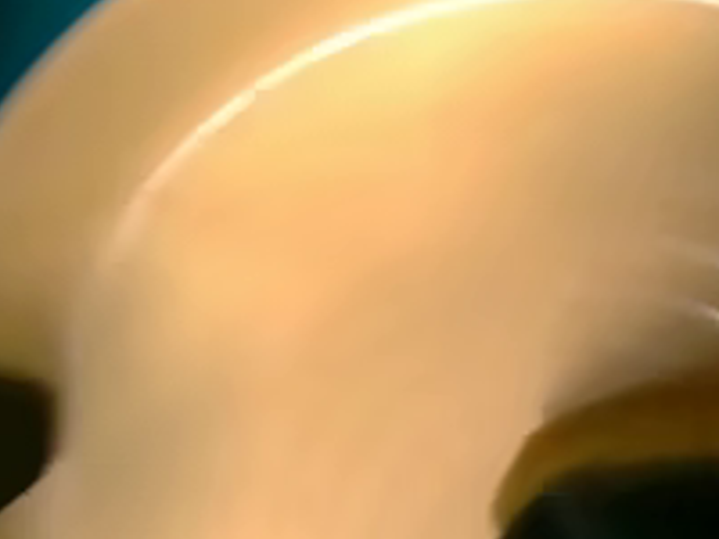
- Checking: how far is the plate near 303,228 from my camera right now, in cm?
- ~15.9 cm
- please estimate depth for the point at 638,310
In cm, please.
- ~14.1 cm
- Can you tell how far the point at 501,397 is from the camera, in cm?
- ~15.0 cm
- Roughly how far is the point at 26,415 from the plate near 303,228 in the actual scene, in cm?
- ~4.7 cm
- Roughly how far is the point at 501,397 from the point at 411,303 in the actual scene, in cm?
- ~1.7 cm
